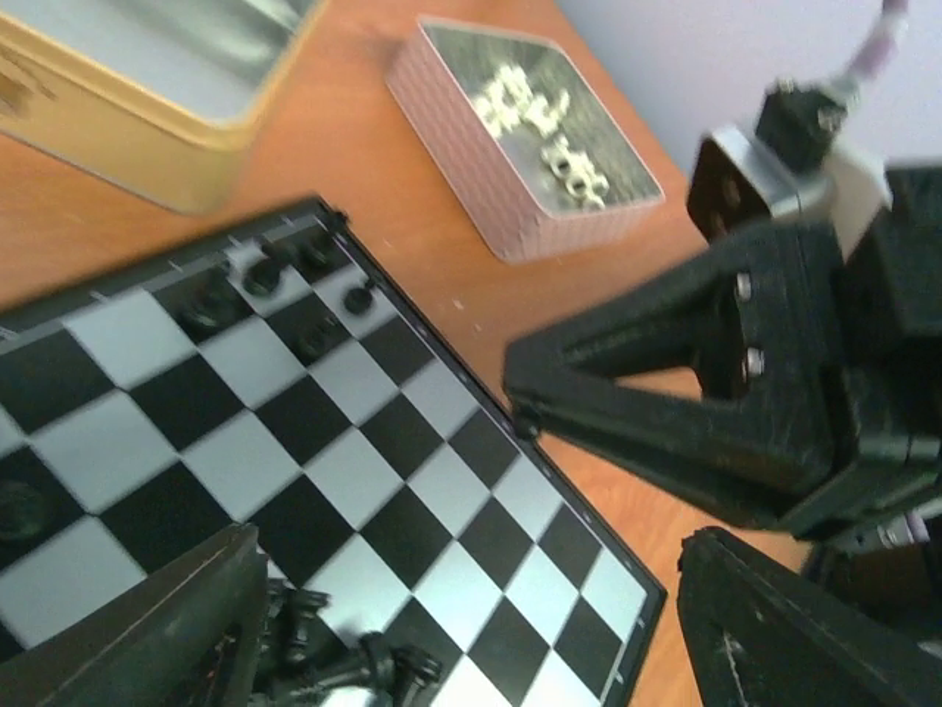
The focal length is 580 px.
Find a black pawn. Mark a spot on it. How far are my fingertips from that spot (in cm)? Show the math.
Where the fingertips would meet: pixel (474, 566), depth ≈ 9.5 cm
Black pawn: pixel (417, 669), depth ≈ 19.6 cm
Ahead = object depth - fingertip depth = 19.6 - 9.5 = 10.1 cm
Right of the fingertips ≈ -1.8 cm
Down from the fingertips ≈ 7.3 cm
Total distance = √(ahead² + right² + down²) = √(10.1² + (-1.8)² + 7.3²) = 12.6 cm
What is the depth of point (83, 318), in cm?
20.8
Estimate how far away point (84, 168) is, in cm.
25.4
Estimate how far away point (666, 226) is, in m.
0.56
